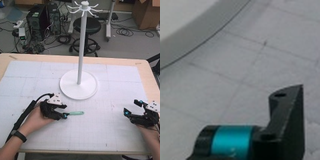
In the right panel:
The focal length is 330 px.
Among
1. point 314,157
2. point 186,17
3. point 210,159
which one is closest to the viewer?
point 210,159

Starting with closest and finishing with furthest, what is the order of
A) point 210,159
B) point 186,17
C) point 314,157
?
point 210,159 < point 314,157 < point 186,17

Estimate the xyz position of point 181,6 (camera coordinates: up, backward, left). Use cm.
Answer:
(2.9, -14.4, 2.2)

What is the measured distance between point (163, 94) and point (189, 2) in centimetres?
3.9

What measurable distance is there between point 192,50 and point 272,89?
3.9cm

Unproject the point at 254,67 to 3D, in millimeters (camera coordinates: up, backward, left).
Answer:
(5, -135, -6)

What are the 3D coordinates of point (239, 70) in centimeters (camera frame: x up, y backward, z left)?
(0.4, -13.6, 0.0)

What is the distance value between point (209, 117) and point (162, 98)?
21 mm

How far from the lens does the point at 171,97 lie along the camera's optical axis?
13.6 centimetres

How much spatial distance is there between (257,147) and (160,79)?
0.079 m

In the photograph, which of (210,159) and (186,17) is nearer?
(210,159)

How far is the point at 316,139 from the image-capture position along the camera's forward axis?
112 millimetres

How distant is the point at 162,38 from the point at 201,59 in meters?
0.016

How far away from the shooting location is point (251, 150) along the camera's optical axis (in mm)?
76

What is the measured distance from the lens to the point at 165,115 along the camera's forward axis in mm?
133

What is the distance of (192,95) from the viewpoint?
0.441ft

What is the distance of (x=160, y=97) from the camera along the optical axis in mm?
137

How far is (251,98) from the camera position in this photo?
0.128 metres

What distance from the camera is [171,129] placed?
0.129m

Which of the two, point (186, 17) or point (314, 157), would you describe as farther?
point (186, 17)

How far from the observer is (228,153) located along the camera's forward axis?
79 mm

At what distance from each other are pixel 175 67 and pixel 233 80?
25 mm
